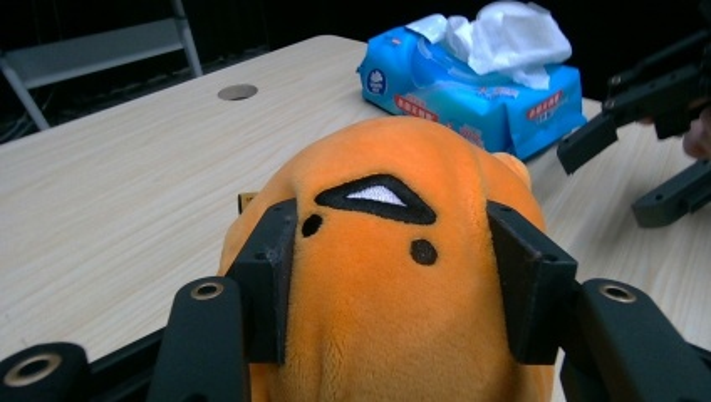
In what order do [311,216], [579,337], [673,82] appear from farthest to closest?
[673,82], [311,216], [579,337]

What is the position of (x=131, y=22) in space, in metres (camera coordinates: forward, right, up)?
(1.702, -1.050, 0.843)

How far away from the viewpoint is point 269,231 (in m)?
0.080

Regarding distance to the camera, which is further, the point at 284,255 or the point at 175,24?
the point at 175,24

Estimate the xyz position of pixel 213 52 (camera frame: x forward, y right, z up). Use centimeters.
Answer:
(205.7, -79.6, 84.2)

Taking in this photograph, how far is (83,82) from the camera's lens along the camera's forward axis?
1.753 meters

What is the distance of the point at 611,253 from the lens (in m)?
0.246

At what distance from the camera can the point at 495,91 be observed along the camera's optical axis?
30.8 cm

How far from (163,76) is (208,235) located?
6.845 feet

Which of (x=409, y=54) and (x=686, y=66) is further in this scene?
(x=409, y=54)

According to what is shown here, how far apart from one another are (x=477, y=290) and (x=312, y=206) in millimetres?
43

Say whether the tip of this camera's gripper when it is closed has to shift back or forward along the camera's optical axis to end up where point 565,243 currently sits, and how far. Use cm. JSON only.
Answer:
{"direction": "forward", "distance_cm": 14.1}

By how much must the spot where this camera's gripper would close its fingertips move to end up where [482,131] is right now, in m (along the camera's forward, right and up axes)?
(0.191, 0.097, 0.065)

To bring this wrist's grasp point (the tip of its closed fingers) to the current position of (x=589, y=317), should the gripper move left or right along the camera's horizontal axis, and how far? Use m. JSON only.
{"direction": "right", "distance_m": 0.030}

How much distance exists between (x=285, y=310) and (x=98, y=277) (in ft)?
0.730

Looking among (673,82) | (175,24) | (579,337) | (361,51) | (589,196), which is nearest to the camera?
(579,337)

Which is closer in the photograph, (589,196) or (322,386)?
(322,386)

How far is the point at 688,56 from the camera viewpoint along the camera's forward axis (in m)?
0.227

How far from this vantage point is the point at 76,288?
0.231 meters

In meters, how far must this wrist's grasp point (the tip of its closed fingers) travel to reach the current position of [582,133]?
0.196

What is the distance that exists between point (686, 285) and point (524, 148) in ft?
0.459

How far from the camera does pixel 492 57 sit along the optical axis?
0.315m

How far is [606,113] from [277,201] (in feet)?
0.777

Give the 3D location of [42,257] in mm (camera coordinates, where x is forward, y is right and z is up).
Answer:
(251, -217, -40)

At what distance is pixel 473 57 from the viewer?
32.3 cm

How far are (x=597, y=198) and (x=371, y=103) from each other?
0.248m

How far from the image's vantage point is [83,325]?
0.691 ft
